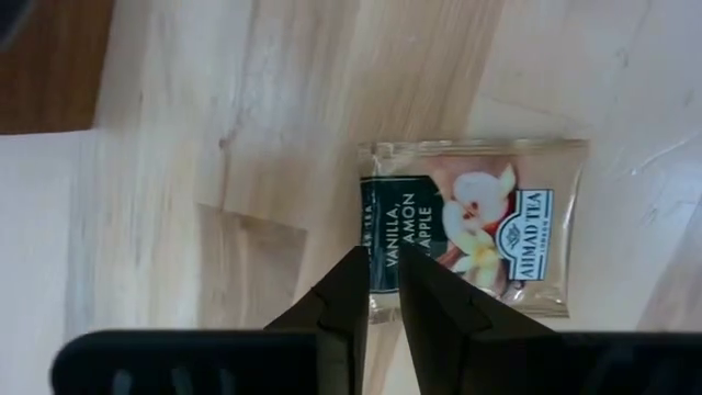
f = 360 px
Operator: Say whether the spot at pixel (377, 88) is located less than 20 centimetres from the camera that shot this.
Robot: yep
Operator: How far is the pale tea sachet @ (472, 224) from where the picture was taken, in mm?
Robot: 123 millimetres
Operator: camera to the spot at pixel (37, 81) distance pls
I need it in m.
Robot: 0.097 metres
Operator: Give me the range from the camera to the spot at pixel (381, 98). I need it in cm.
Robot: 11.7 centimetres
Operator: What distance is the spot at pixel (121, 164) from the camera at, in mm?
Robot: 125 millimetres
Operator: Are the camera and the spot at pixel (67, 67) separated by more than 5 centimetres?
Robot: yep
